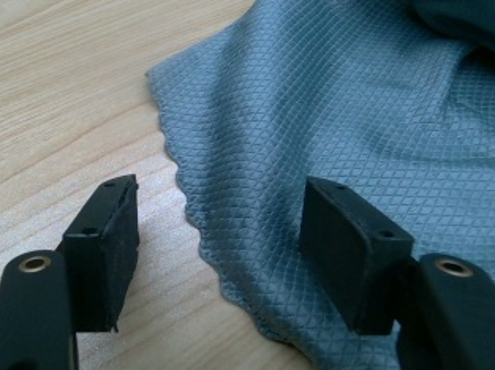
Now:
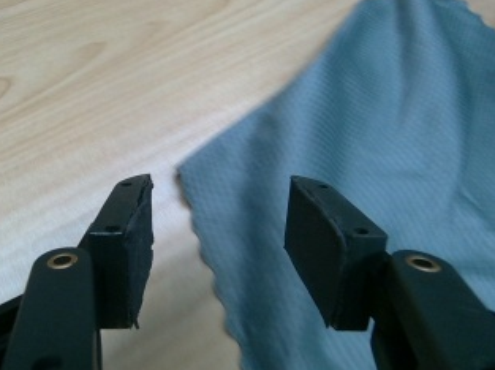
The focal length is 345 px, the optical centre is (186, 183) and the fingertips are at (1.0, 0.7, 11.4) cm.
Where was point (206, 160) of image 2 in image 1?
[177, 66]
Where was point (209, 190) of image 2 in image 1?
[181, 93]
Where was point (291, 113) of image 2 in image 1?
[262, 33]
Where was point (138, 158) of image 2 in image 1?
[110, 67]
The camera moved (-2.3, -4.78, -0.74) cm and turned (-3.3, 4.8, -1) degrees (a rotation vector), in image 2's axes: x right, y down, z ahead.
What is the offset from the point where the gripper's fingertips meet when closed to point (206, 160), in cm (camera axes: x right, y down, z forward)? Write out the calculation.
In image 1: (177, 66)
Lens distortion: small
Without the rotation = (177, 66) rotated by (3.3, -4.8, 1) degrees = (150, 42)
Disparity in y = 42 - 160 = -118 px
Pixels from centre = 42 - 183 = -141 px
Depth = (focal length * move down - pixels from centre * move ahead) / disparity = (345 * (-4.78) - (-141) * (-0.74)) / (-118) = (-1649.1 - 104.34) / (-118) = -1753.44 / (-118) = 14.9 cm
Right of the camera = (x - centre x) * depth / focal length = (206 - 186) * 14.9 / 345 = 0.9 cm
Down from the camera = (y - centre y) * depth / focal length = (160 - 183) * 14.9 / 345 = -1.0 cm
Offset = (right, down, depth) - fingertips = (0.9, -1.0, 14.9) - (1.0, 0.7, 11.4) = (-0.1, -1.7, 3.5) cm
Between the fingers? no
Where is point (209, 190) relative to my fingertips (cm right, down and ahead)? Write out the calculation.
In image 1: (181, 93)
Lens distortion: small
Without the rotation = (181, 93) rotated by (3.3, -4.8, 1) degrees = (153, 71)
Disparity in y = 71 - 190 = -119 px
Pixels from centre = 71 - 183 = -112 px
Depth = (focal length * move down - pixels from centre * move ahead) / disparity = (345 * (-4.78) - (-112) * (-0.74)) / (-119) = (-1649.1 - 82.88) / (-119) = -1731.98 / (-119) = 14.6 cm
Right of the camera = (x - centre x) * depth / focal length = (209 - 186) * 14.6 / 345 = 1.0 cm
Down from the camera = (y - centre y) * depth / focal length = (190 - 183) * 14.6 / 345 = 0.3 cm
Offset = (right, down, depth) - fingertips = (1.0, 0.3, 14.6) - (1.0, 0.7, 11.4) = (0.0, -0.4, 3.2) cm
Between the fingers? no
